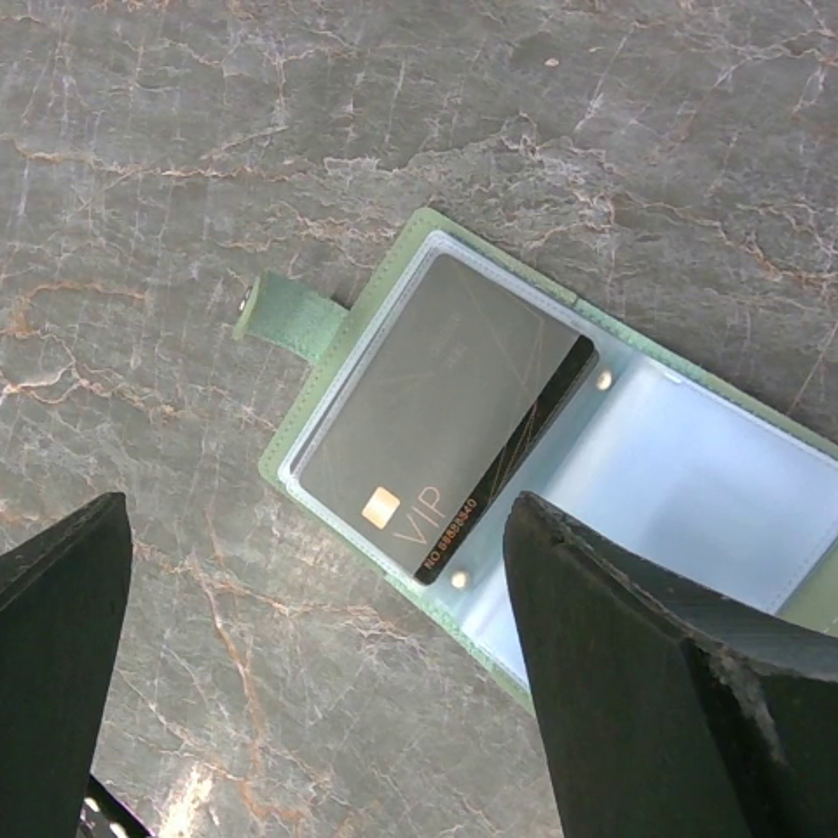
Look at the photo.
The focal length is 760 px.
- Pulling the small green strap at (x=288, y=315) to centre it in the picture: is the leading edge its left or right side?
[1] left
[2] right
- 2
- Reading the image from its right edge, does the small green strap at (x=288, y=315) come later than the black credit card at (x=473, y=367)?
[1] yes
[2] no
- 1
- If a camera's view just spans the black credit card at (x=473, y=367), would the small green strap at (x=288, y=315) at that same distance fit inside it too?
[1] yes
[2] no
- 1
